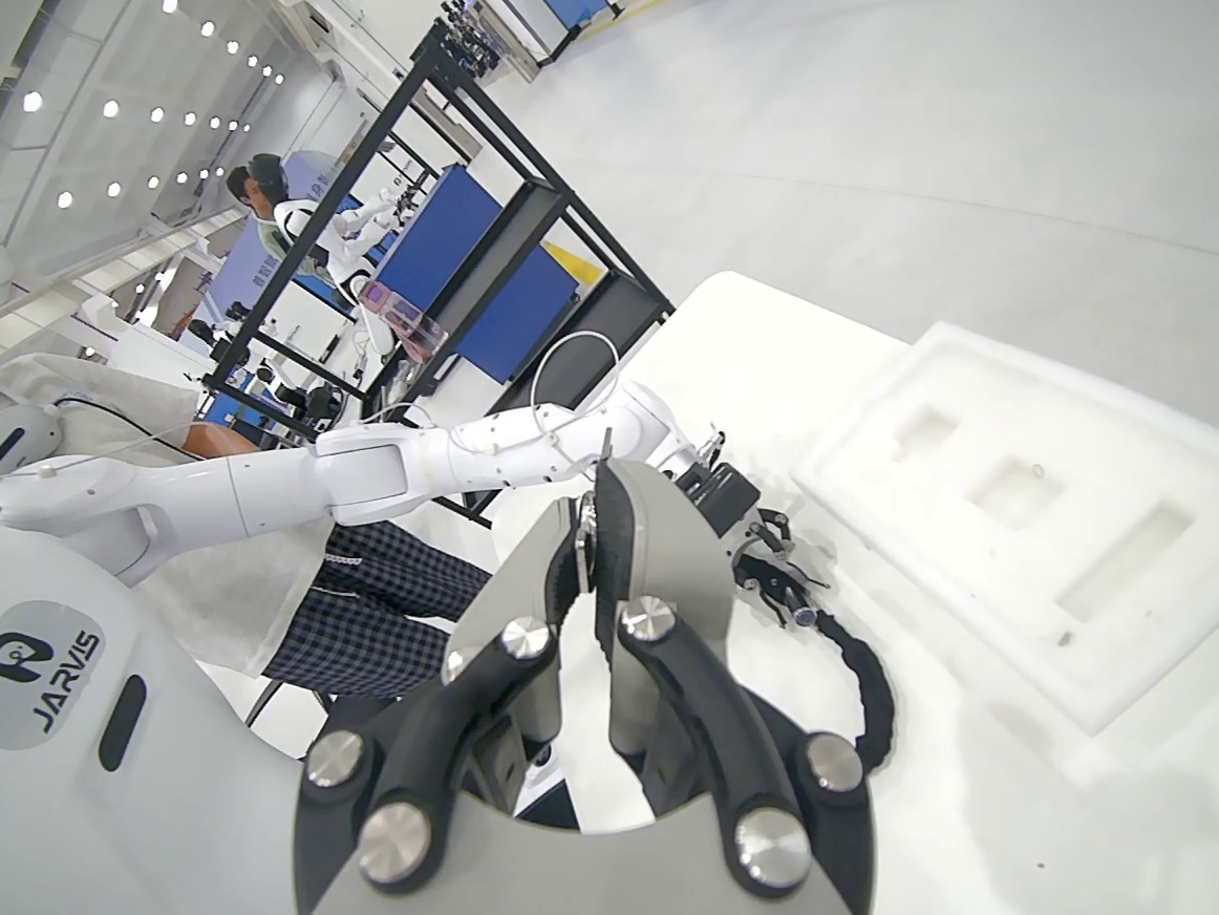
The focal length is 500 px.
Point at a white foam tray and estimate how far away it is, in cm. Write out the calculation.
Location: (1090, 528)
Edges: (953, 613), (1140, 395)
Apparent size = sqrt((1140 - 953)^2 + (613 - 395)^2) = 287 px
True size: about 20.7 cm
Depth = focal length * true size / apparent size = 500 * 20.7 / 287 = 36.1 cm
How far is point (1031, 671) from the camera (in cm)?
31.7
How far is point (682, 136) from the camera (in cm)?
251.6
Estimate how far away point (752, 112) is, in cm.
216.4
